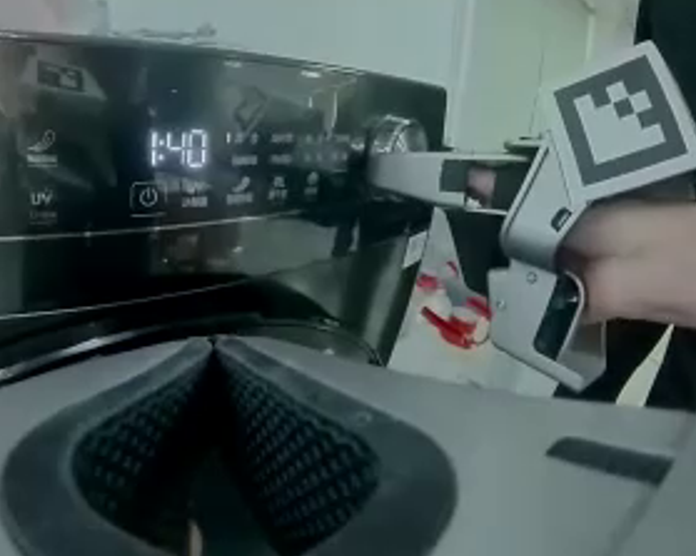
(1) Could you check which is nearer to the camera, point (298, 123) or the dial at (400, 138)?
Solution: point (298, 123)
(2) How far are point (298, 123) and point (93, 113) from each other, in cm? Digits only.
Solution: 12.1
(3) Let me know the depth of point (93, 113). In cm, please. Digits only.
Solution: 12.4
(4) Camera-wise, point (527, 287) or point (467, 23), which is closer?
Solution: point (527, 287)
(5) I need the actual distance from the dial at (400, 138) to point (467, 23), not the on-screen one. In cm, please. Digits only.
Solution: 177.9
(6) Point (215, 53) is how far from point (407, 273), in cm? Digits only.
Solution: 29.4
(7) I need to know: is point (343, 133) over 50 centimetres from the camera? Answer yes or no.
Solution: No
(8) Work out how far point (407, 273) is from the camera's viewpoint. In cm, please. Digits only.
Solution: 40.2
